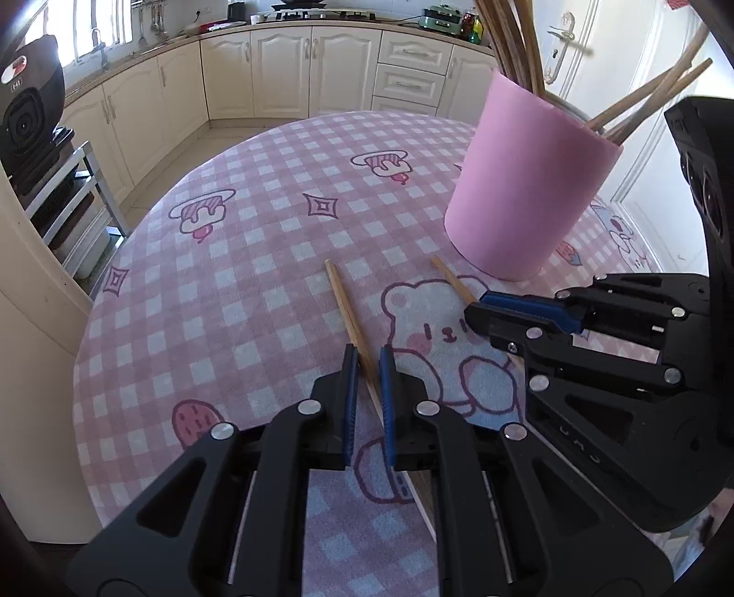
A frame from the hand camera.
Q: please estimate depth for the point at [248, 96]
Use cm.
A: 147.5 centimeters
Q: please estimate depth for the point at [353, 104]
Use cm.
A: 151.4 centimeters
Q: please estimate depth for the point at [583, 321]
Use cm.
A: 10.1 centimeters
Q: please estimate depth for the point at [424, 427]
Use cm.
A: 7.2 centimeters
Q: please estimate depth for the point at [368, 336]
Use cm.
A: 13.4 centimeters
